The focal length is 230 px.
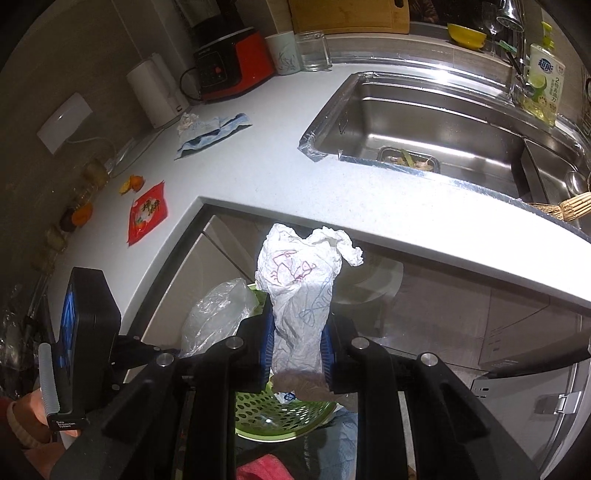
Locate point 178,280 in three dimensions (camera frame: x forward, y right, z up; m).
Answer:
(0.314, -0.178, -0.056)

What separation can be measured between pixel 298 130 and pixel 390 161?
0.309 metres

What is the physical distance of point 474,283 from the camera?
196mm

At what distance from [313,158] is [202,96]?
54.1 centimetres

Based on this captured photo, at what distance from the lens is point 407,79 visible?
40.0 cm

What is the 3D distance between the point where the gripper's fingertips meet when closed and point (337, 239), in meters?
0.048

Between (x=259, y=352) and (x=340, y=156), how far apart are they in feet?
0.831

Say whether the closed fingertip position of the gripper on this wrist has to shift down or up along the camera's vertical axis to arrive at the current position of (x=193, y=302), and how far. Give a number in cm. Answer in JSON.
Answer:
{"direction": "down", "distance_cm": 6.4}

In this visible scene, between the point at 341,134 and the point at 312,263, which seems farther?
the point at 341,134

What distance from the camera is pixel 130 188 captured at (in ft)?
1.354

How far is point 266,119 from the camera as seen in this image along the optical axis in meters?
0.384

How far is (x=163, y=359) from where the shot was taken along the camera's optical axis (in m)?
0.062

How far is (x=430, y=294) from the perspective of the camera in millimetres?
270

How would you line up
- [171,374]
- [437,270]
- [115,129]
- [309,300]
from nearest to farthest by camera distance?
1. [171,374]
2. [309,300]
3. [437,270]
4. [115,129]

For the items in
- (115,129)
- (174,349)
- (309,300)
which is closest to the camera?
(309,300)

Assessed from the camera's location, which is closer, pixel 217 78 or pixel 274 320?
pixel 274 320

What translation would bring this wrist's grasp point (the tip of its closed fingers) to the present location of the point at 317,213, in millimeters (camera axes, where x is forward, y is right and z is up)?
(102, 22, 67)

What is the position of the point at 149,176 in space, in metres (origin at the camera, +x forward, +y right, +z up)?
(0.407, -0.316, 0.145)

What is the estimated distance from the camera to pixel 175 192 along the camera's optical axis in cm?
33.0

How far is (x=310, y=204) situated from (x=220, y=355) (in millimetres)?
193

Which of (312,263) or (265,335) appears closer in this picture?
(265,335)

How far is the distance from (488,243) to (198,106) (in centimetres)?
80.5

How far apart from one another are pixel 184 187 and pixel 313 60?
51.7cm

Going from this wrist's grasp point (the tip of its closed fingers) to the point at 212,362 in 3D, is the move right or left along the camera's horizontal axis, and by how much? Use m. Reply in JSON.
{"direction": "left", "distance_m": 0.028}

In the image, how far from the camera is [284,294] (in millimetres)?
108

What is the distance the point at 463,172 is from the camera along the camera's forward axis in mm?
434

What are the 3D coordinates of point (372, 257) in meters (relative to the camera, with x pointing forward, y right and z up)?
(0.258, 0.092, -0.016)
